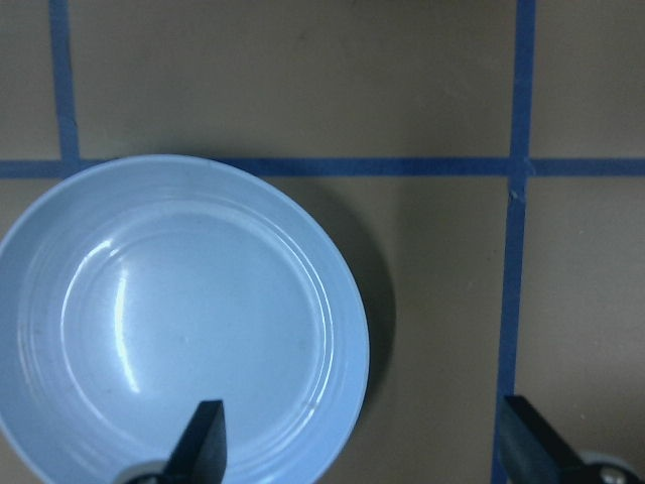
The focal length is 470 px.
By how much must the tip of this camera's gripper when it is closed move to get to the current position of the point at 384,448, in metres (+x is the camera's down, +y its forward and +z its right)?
(0.060, 0.107, 0.022)

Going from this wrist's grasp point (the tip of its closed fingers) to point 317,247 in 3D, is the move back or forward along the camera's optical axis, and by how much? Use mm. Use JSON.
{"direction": "forward", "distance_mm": 74}

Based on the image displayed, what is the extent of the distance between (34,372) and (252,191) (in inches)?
6.19

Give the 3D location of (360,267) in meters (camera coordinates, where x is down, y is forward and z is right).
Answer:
(0.014, 0.254, 0.019)

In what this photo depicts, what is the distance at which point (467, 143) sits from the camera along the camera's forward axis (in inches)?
9.62

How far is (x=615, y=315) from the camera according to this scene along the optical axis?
0.256 m

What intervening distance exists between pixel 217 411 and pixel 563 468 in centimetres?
9.2

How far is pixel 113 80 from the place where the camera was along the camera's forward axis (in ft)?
0.792

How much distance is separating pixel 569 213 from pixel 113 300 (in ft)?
0.815

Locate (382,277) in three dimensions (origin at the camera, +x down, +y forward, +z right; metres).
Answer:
(0.019, 0.254, 0.031)

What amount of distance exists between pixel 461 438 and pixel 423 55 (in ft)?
0.688

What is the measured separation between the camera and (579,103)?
241mm

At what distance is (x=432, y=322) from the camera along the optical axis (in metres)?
0.257

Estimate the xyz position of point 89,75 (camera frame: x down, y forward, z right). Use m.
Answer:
(-0.086, 0.241, -0.121)

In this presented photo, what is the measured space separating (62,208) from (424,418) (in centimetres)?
22.2

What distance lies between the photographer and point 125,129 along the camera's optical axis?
0.804 ft

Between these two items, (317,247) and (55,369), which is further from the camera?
(55,369)

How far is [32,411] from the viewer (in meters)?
0.252

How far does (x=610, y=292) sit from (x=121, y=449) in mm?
283

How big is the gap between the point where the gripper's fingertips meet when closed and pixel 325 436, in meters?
0.101

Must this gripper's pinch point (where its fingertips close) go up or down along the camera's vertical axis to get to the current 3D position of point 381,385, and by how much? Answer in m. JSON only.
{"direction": "down", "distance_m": 0.023}

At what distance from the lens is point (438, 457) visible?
268 mm

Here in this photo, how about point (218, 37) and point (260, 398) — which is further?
point (260, 398)

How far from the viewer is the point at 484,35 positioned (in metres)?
0.237
